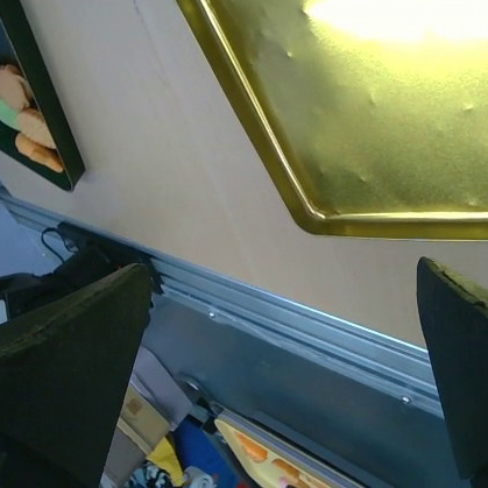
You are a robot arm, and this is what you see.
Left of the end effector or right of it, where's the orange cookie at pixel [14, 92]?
left
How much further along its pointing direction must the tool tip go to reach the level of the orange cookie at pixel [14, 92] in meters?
0.269
